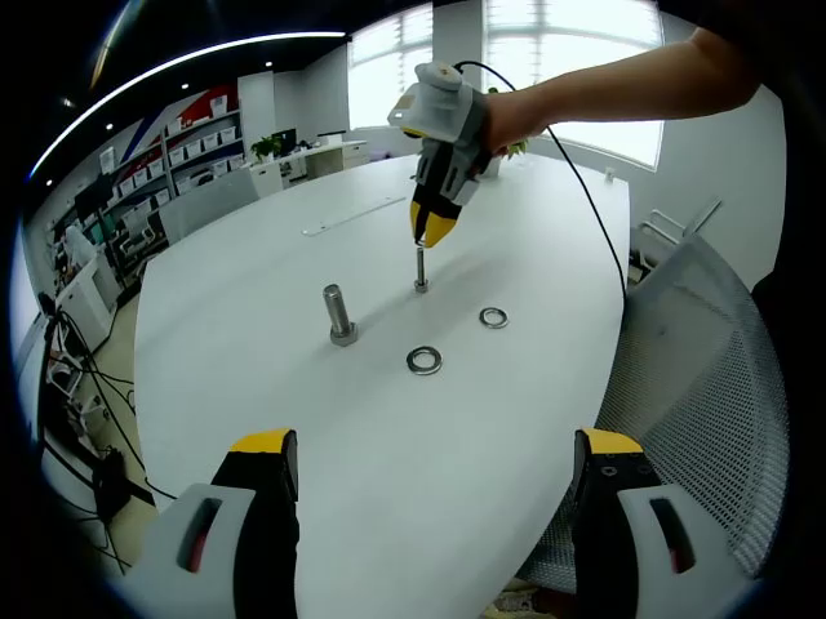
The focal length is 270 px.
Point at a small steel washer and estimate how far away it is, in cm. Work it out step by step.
Pixel: (422, 370)
Opposite edges: (407, 360), (442, 360)
Apparent span = 442 − 407 = 35 px
Real span ≈ 3.5 cm
Distance = focal length × real span ÷ apparent span = 270 × 3.5 ÷ 35 = 27.0 cm
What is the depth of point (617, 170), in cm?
183.4
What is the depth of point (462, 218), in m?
0.57
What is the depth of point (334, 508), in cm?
15.8
